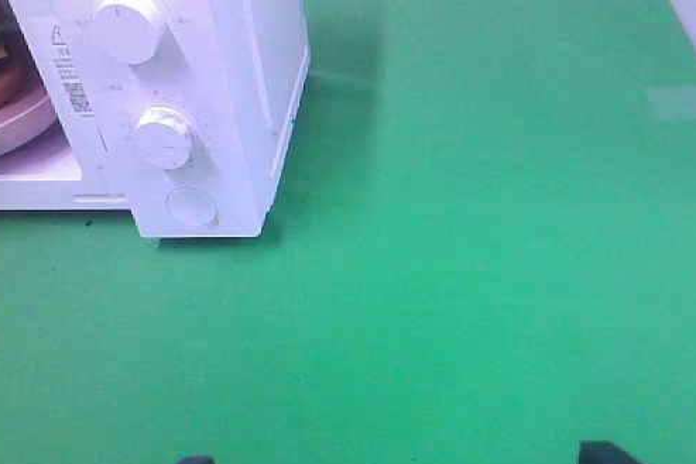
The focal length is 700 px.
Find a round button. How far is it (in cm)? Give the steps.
Pixel: (129, 27)
Opposite edges: (92, 32), (164, 32)
Size in the image = 164 - 92 = 72 px
Real size: about 4.0 cm
Depth = focal length * real size / size in the image = 700 * 4.0 / 72 = 38.9 cm
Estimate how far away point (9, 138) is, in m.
0.517
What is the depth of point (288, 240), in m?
0.551
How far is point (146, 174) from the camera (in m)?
0.491
